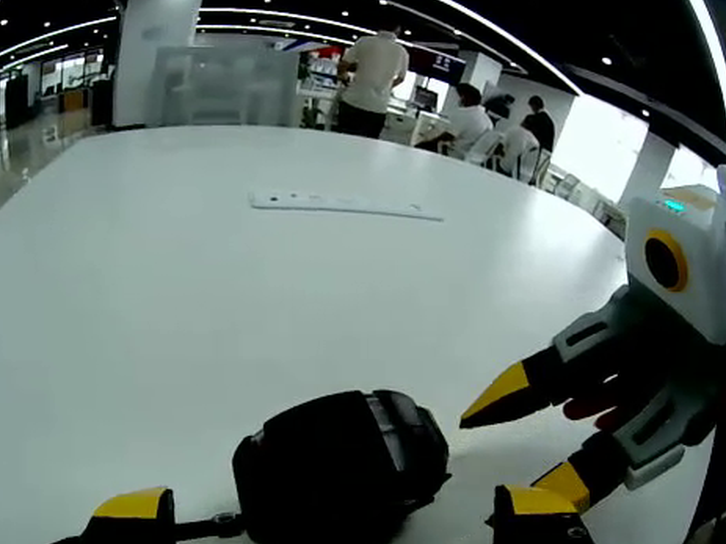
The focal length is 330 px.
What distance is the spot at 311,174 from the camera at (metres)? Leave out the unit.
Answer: 0.549
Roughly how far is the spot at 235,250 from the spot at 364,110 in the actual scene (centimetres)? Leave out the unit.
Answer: 265.7
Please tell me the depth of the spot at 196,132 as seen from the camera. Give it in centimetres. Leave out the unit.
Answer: 69.7
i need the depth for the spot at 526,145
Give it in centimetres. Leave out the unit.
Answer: 306.9
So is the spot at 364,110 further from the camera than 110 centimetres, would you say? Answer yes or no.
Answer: yes
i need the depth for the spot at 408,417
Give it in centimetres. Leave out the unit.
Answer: 10.7
